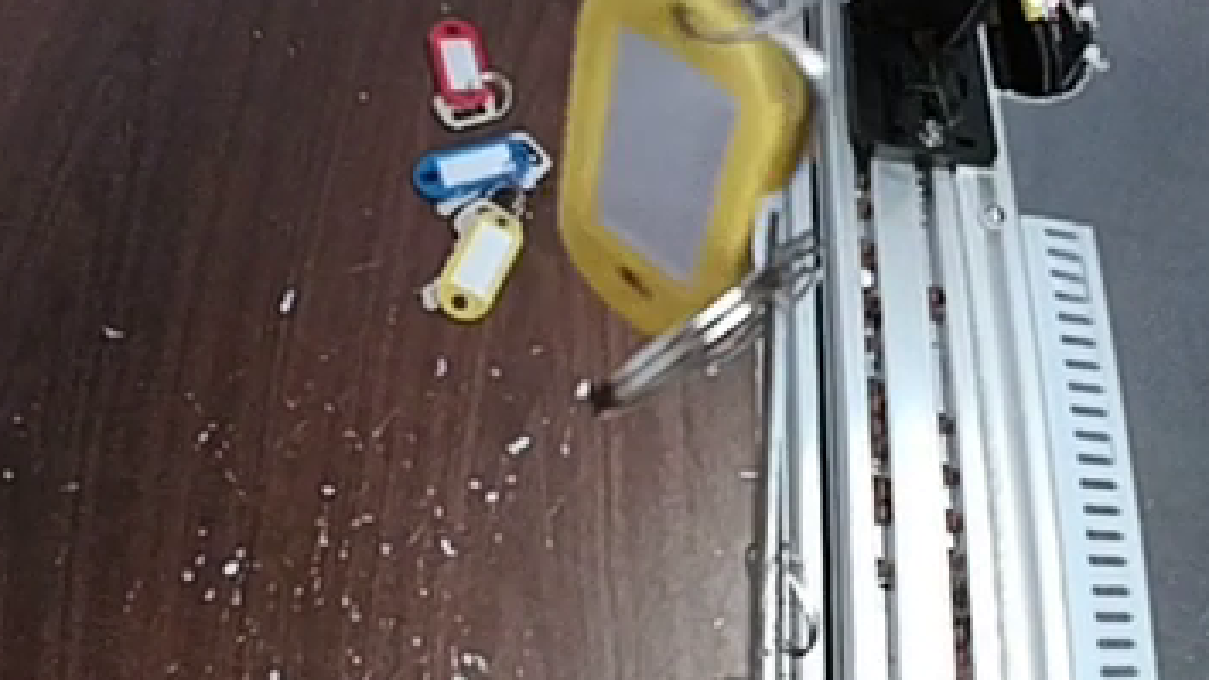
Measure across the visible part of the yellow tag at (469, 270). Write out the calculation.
Actual size ≈ 4.9 cm
Opposite edges: (447, 316), (502, 206)
Apparent size = sqrt((502 - 447)^2 + (316 - 206)^2) = 123 px
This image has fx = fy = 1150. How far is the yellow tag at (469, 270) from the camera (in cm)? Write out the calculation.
Distance from the camera = focal length * actual size / apparent size = 1150 * 4.9 / 123 = 45.8 cm
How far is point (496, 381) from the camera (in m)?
0.416
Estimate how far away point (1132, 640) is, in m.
0.415
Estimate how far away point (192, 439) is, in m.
0.375
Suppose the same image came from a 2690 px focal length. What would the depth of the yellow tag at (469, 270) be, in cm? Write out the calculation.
Distance from the camera = focal length * actual size / apparent size = 2690 * 4.9 / 123 = 107.2 cm
